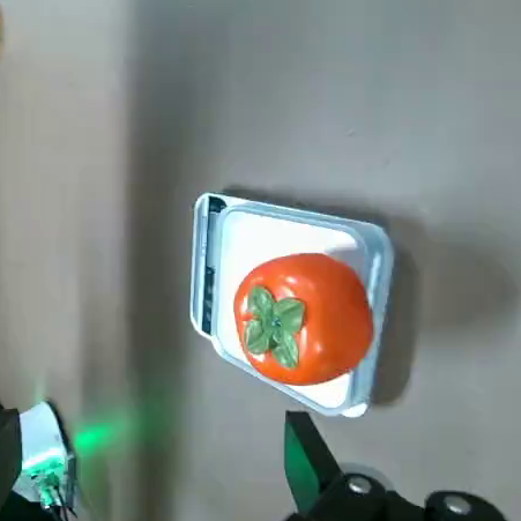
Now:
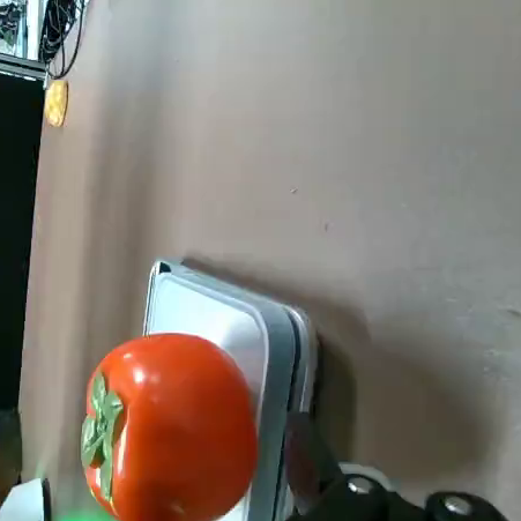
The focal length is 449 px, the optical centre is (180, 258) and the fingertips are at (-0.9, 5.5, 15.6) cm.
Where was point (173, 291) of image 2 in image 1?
[252, 220]
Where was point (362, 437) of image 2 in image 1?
[424, 307]
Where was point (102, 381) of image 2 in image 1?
[267, 293]
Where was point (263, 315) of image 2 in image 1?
[359, 232]
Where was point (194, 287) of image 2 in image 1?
[274, 215]
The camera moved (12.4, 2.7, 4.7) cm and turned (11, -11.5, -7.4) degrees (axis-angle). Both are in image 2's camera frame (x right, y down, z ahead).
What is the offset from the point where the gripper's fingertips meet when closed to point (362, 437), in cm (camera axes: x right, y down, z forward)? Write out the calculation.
Match in image 1: (424, 307)
Lens distortion: small
Without the rotation = (424, 307) rotated by (-11, 11.5, 7.4) degrees = (558, 457)
Disparity in x = 558 - 362 = 196 px
Pixels from centre = 558 - 180 = 378 px
Depth = (focal length × move right - pixels from centre × move ahead) / disparity = (449 × 12.4 - 378 × 4.7) / 196 = (5567.6 - 1776.6) / 196 = 3791 / 196 = 19.3 cm
Right of the camera = (x - centre x) × depth / focal length = (362 - 180) × 19.3 / 449 = 7.8 cm
Down from the camera = (y - centre y) × depth / focal length = (437 - 258) × 19.3 / 449 = 7.7 cm
Offset = (right, down, depth) - fingertips = (7.8, 7.7, 19.3) - (-0.9, 5.5, 15.6) = (8.7, 2.2, 3.7) cm
Between the fingers? no
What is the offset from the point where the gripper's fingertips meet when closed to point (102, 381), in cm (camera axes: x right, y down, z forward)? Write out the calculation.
Match in image 1: (267, 293)
Lens distortion: small
Without the rotation = (267, 293) rotated by (-11, 11.5, 7.4) degrees = (359, 406)
Disparity in x = 359 - 102 = 257 px
Pixels from centre = 359 - 180 = 179 px
Depth = (focal length × move right - pixels from centre × move ahead) / disparity = (449 × 12.4 - 179 × 4.7) / 257 = (5567.6 - 841.3) / 257 = 4726.3 / 257 = 18.4 cm
Right of the camera = (x - centre x) × depth / focal length = (102 - 180) × 18.4 / 449 = -3.2 cm
Down from the camera = (y - centre y) × depth / focal length = (381 - 258) × 18.4 / 449 = 5.0 cm
Offset = (right, down, depth) - fingertips = (-3.2, 5.0, 18.4) - (-0.9, 5.5, 15.6) = (-2.3, -0.5, 2.8) cm
Between the fingers? no
